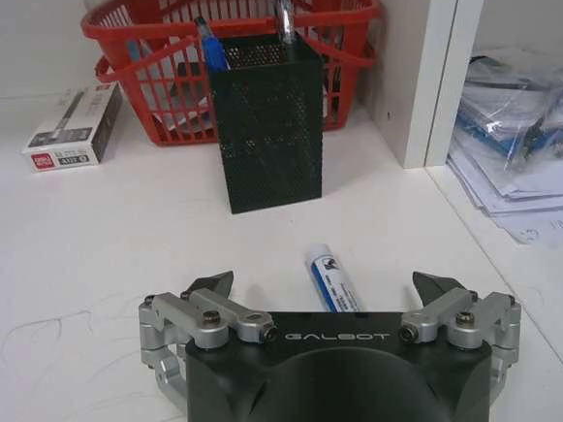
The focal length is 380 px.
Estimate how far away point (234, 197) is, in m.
0.276
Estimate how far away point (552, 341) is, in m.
0.200
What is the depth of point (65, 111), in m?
0.379
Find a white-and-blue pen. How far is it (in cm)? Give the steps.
Position in the image: (332, 281)
Opposite edges: (316, 288), (347, 274)
Size in the image = √((347 − 316)² + (288 − 274)²) = 34 px
Real size ≈ 2.0 cm
Distance from the camera = focal length × real size / size in the image = 380 × 2.0 / 34 = 22.4 cm
